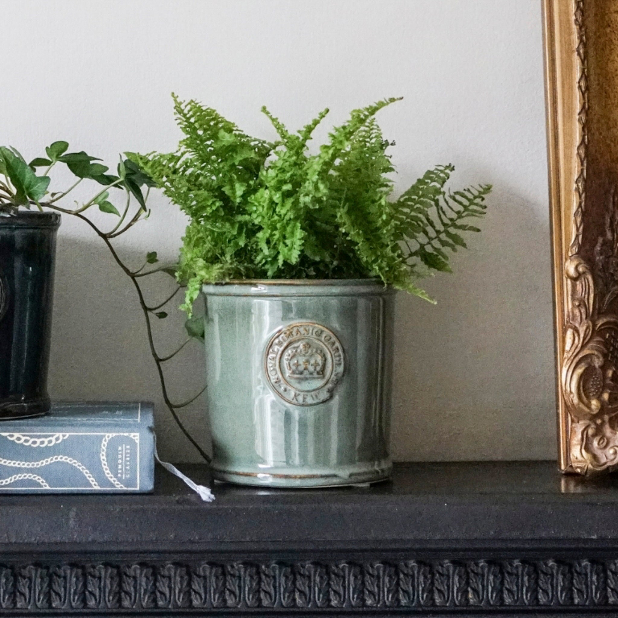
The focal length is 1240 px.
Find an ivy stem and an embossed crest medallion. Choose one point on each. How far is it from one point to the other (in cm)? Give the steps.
Ivy stem: pixel (148, 330), depth: about 120.9 cm
Embossed crest medallion: pixel (304, 363), depth: about 104.4 cm
Offset across the image: about 15.4 cm
Depth offset = 120.9 - 104.4 = 16.5 cm
Distance = sqrt(offset across the image^2 + depth offset^2) = sqrt(15.4^2 + 16.5^2) = 22.6 cm
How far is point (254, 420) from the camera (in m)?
1.063
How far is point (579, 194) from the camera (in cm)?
112.0
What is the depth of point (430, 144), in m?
1.243
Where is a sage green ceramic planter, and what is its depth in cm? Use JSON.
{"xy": [299, 381], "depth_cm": 104.5}
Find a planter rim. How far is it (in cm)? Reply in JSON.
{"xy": [298, 288], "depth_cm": 104.3}
